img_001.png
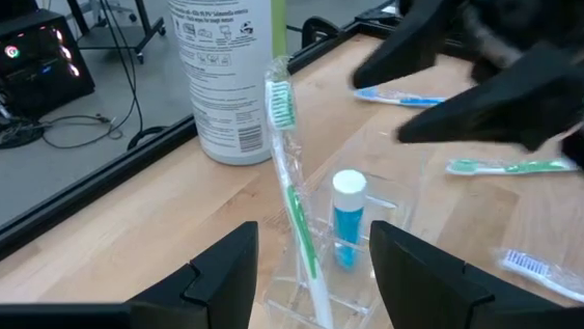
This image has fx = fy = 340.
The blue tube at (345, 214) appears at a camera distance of 9.4 in.
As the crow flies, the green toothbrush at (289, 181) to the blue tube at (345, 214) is 2.2 in.
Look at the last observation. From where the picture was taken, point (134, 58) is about 100.0 in away.
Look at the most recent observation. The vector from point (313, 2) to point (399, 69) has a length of 140.6 in.
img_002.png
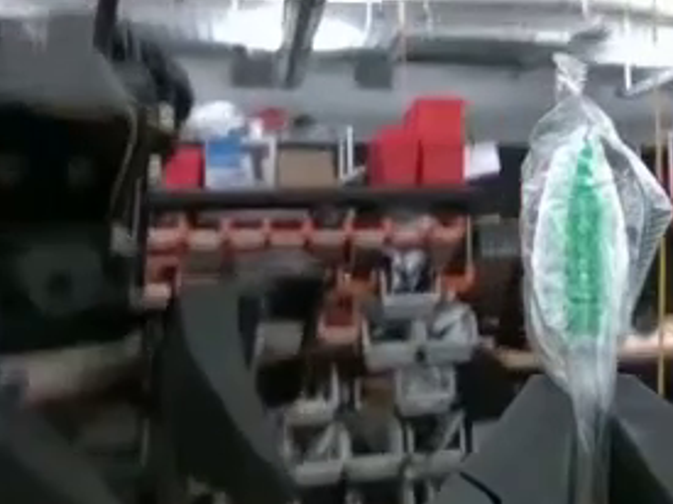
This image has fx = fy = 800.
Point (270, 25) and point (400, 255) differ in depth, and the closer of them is point (400, 255).
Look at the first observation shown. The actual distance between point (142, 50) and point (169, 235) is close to 108.7 in.
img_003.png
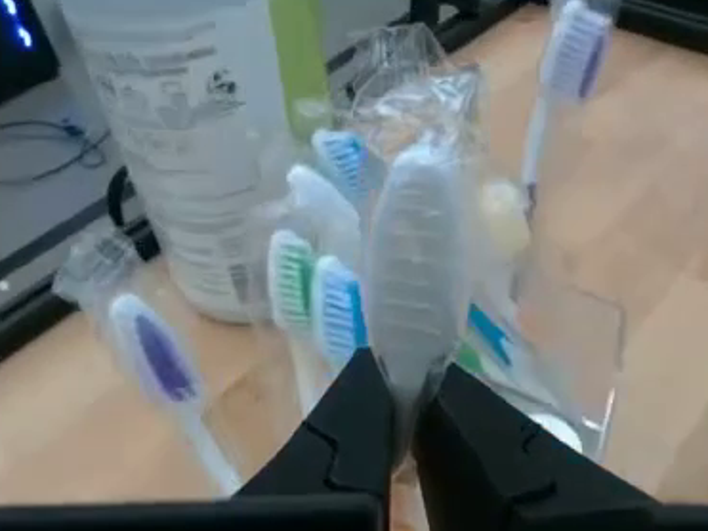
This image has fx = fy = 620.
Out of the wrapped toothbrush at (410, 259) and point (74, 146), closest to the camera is the wrapped toothbrush at (410, 259).
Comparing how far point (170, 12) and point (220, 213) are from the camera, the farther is point (220, 213).
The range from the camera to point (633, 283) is 13.9 in.
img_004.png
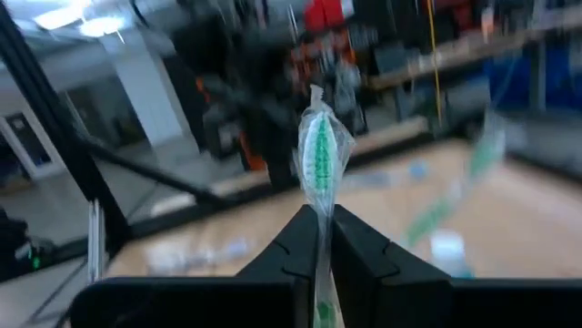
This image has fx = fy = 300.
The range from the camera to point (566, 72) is 101.4 in.
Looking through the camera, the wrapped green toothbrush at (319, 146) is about 4.0 in away.
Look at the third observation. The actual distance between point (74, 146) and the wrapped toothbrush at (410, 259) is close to 81.4 in.
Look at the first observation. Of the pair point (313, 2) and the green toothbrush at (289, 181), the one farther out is point (313, 2).
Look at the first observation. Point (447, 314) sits 2.6 in from the camera.
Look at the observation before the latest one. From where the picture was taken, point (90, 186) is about 70.0 in away.
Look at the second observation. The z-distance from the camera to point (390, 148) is 86.7 in.
